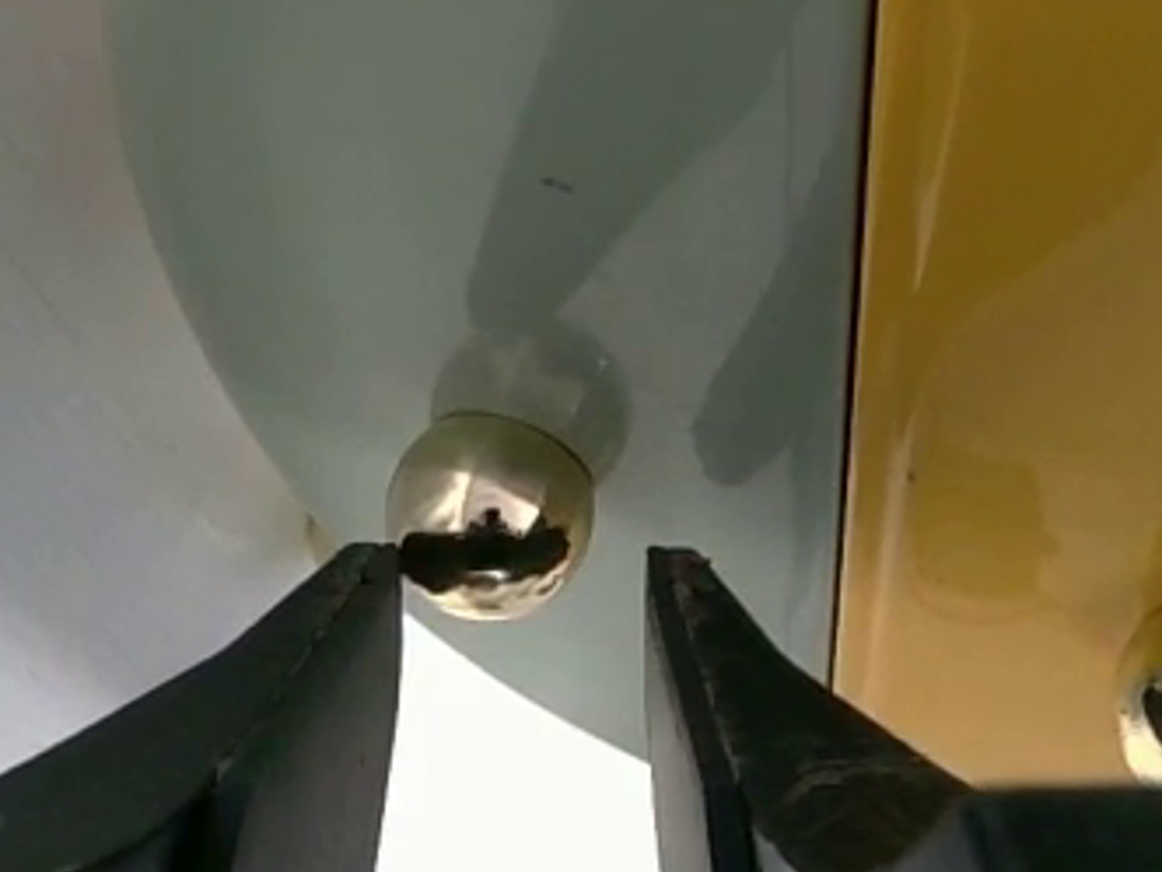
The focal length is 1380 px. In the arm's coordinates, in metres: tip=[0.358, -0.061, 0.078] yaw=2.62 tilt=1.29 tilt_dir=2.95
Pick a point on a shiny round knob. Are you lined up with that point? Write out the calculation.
Shiny round knob: pixel (491, 513)
Where the gripper would land, going straight down: (519, 570)
Offset right in the image: about -0.003 m
Offset up in the image: about 0.010 m
Image right, in the arm's axes = (cos(yaw), sin(yaw)) = (cos(2.62), sin(2.62)) = (-0.867, 0.498)
Image up, in the arm's axes = (-sin(yaw), cos(yaw)) = (-0.498, -0.867)
Move = offset right * image right + offset up * image up = -0.003 * (-0.867, 0.498) + 0.010 * (-0.498, -0.867) = (-0.002, -0.010) m
Target = tip + move = (0.358, -0.061) + (-0.002, -0.010) = (0.356, -0.071) m
Length of the move = sqrt((-0.002)^2 + (-0.010)^2) = 0.010 m
Lined up (within 0.02 m)? 0.010 < 0.02, so yes
